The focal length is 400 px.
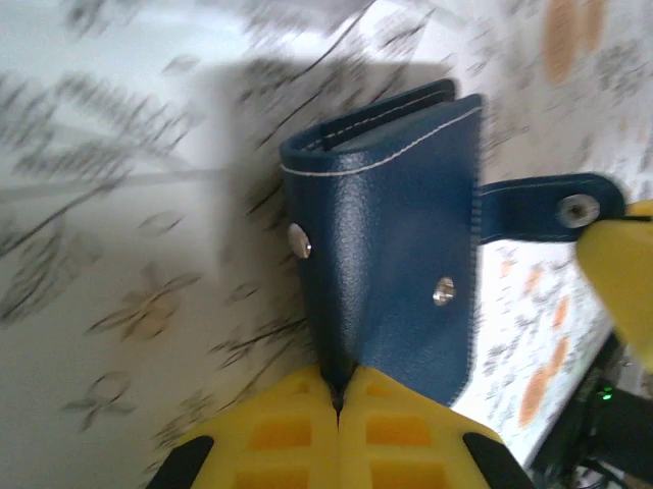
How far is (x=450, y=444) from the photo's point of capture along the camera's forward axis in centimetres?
6.0

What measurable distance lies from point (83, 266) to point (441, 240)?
8.0 cm

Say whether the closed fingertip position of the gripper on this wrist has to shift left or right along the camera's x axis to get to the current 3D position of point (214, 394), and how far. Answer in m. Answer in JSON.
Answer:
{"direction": "left", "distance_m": 0.027}

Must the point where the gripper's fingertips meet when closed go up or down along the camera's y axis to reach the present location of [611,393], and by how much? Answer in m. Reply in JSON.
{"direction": "down", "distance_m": 0.090}

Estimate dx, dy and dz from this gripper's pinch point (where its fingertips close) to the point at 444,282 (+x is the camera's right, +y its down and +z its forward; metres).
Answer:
(0.030, -0.024, 0.017)

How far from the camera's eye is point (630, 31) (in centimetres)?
23.2

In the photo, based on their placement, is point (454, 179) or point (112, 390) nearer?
point (112, 390)

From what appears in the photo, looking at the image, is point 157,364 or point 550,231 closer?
point 157,364

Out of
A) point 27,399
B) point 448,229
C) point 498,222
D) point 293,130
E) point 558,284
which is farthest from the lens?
point 558,284

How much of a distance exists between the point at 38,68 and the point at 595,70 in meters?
0.244

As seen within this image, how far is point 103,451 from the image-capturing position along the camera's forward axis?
2.80 inches

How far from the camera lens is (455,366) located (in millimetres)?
131

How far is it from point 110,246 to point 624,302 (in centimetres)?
12.3

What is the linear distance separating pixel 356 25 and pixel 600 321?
352 millimetres

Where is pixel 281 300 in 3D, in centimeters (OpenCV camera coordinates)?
(-1.1, 1.3, 9.2)

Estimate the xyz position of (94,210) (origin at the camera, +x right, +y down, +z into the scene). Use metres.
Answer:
(-0.037, -0.006, 0.063)

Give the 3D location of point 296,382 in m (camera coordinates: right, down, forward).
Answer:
(-0.007, 0.029, 0.083)

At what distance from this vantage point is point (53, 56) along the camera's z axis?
55 millimetres

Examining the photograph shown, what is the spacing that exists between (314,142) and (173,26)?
3.1cm

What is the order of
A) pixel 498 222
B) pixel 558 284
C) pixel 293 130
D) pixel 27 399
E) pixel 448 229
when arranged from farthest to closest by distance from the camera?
pixel 558 284 → pixel 498 222 → pixel 448 229 → pixel 293 130 → pixel 27 399

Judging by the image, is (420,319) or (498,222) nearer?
(420,319)

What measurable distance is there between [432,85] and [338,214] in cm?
5.4

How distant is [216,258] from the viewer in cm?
7.9

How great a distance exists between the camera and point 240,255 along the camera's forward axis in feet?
0.271

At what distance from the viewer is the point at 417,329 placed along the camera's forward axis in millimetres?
105

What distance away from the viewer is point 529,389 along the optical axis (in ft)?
0.779

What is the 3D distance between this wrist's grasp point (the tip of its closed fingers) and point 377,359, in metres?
0.012
